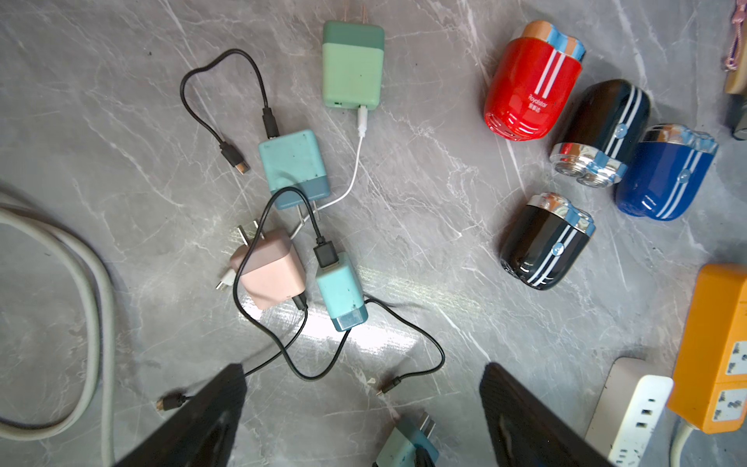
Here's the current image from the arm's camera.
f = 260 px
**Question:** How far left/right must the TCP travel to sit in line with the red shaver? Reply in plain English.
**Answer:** 11.5 cm right, more or less.

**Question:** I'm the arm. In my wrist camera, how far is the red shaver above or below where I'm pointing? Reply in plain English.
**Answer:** That's 9.0 cm up, gripper frame.

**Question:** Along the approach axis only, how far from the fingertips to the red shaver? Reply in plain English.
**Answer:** Estimated 14.3 cm.

